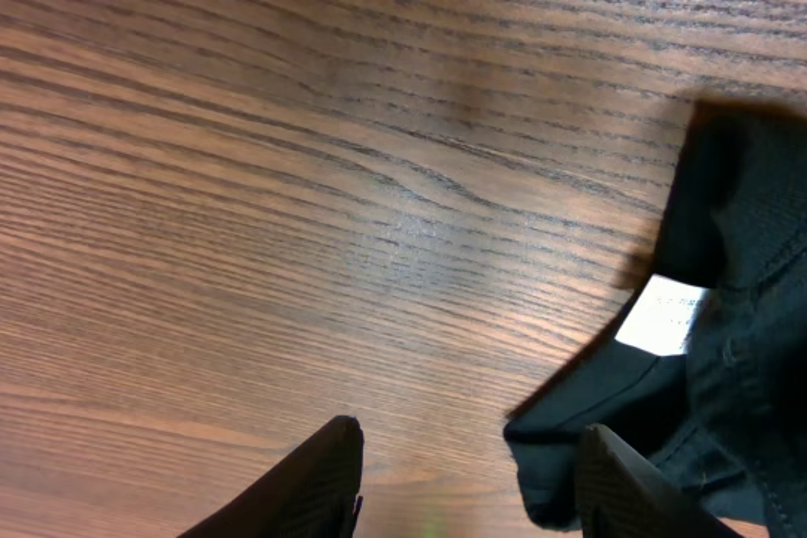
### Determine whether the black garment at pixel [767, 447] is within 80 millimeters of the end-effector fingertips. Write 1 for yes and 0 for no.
0

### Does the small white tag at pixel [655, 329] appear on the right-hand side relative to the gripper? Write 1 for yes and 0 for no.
1

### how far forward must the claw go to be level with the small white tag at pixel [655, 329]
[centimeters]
Approx. 5.2 centimeters

